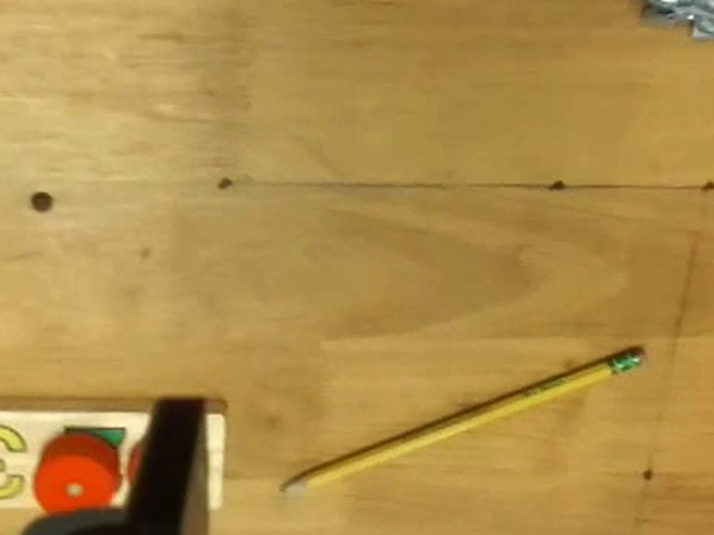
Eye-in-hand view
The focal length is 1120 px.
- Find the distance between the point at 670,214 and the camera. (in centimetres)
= 50.2
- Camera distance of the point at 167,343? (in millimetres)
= 504
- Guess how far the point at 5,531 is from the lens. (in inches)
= 21.2
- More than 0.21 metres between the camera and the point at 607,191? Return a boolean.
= true
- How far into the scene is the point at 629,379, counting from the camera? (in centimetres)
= 53.7
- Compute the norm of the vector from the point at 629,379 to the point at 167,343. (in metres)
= 0.218
